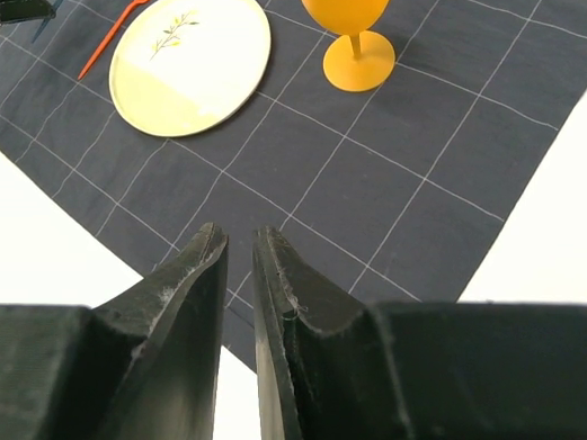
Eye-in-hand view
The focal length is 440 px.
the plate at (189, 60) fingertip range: 0.422 m
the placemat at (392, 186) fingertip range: 0.302 m
